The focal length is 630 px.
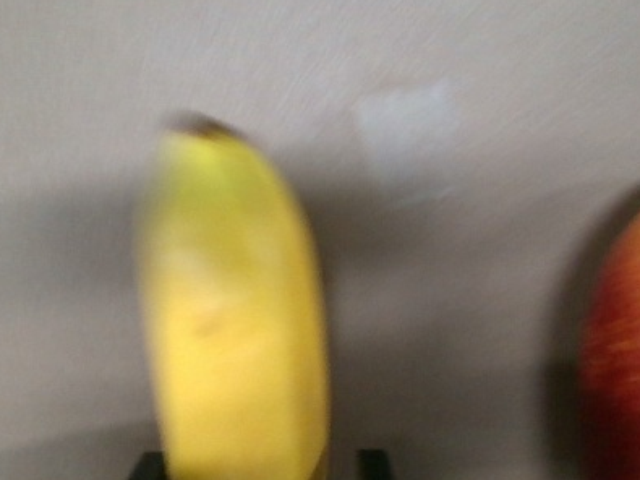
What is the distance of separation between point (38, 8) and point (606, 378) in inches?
6.62

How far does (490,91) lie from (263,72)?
0.059 metres

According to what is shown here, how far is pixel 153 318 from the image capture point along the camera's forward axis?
0.564ft

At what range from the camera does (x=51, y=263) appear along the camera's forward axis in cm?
16.9

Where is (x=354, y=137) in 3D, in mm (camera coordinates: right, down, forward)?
(9, -27, 166)

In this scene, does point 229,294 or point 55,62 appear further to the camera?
point 55,62

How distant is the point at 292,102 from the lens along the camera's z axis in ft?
0.539

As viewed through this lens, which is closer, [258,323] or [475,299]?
[258,323]

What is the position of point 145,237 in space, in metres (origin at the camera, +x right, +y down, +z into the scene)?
(-0.047, -0.001, 0.169)

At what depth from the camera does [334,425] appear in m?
0.178

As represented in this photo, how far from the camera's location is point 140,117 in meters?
0.164

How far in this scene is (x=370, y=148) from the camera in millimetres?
166

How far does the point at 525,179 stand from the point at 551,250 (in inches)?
0.82

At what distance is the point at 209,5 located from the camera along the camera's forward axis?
0.525 ft

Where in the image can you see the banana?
[237, 323]

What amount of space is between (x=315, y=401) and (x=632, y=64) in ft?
0.389

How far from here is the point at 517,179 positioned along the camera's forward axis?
0.552 ft
